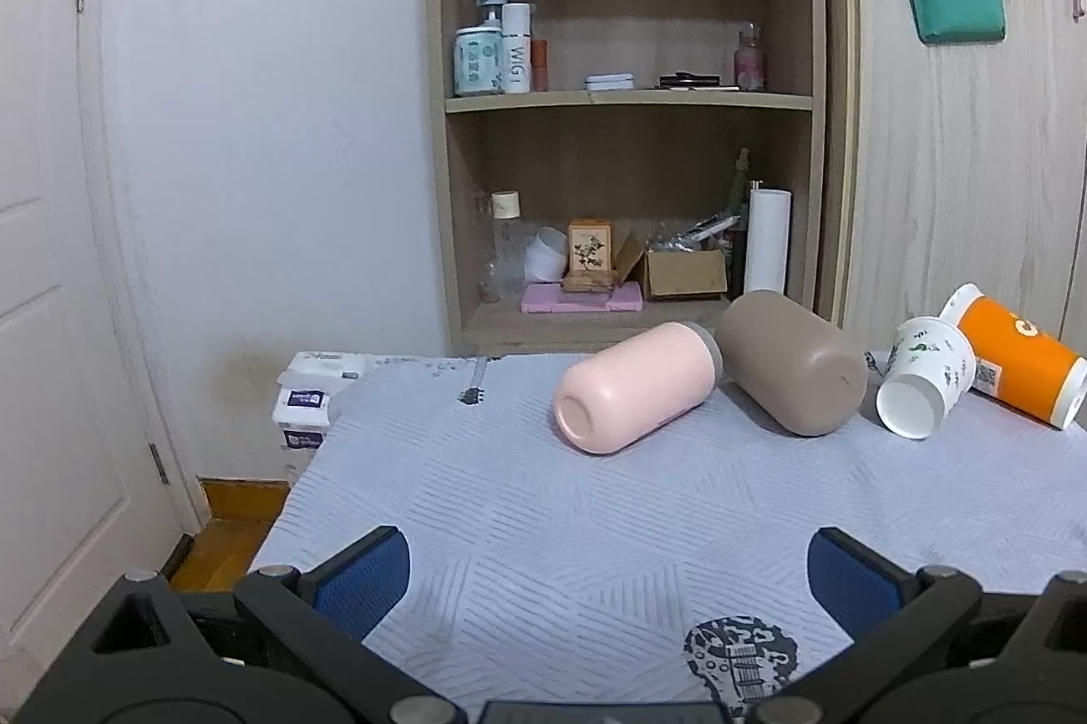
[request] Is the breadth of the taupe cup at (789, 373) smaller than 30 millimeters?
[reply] no
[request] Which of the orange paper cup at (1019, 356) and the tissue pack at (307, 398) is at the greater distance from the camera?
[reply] the tissue pack
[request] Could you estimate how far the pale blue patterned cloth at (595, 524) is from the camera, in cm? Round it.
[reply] around 33 centimeters
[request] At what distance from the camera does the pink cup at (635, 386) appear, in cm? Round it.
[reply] around 38 centimeters
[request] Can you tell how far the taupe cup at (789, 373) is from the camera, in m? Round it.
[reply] around 0.38 meters
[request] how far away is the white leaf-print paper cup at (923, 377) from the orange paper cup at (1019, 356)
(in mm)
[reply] around 122 millimeters
